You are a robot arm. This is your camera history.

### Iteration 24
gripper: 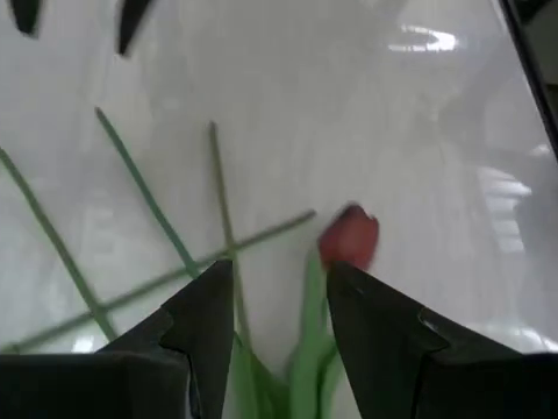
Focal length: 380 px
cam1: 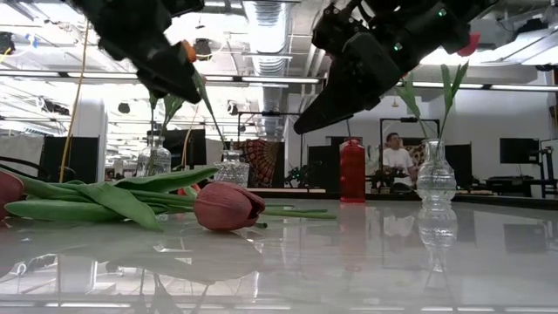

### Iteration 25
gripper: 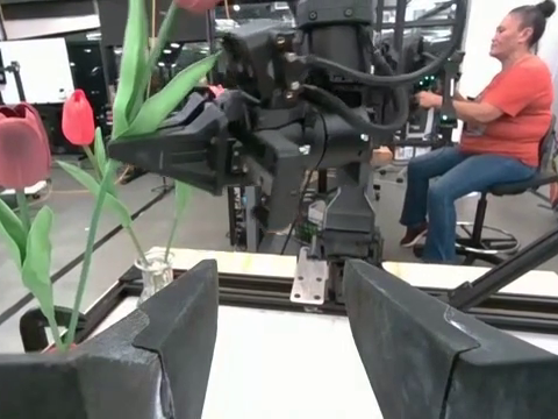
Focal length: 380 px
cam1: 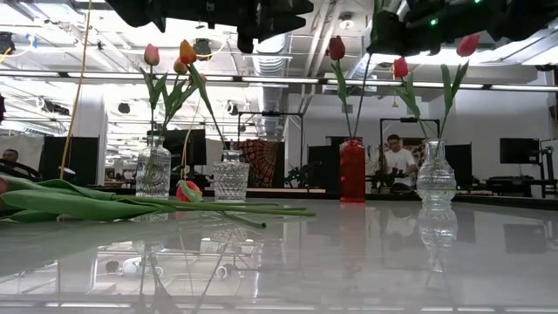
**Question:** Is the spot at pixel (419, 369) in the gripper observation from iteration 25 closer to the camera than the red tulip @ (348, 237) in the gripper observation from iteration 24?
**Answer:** Yes

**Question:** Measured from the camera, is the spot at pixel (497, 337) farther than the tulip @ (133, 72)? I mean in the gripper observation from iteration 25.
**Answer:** No

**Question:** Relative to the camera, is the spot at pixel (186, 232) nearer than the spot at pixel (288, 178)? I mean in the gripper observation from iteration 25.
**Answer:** No

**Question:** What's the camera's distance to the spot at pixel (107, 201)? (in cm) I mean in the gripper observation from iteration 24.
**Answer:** 22.2 centimetres

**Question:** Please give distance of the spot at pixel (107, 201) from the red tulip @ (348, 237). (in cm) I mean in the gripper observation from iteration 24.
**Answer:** 14.4 centimetres

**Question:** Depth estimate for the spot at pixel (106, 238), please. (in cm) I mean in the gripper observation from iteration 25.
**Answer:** 287.8 centimetres

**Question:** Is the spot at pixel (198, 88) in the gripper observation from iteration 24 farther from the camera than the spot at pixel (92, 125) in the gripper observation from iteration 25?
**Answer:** No

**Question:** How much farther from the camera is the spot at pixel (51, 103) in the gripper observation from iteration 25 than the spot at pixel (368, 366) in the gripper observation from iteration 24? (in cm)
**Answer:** 467.4 centimetres

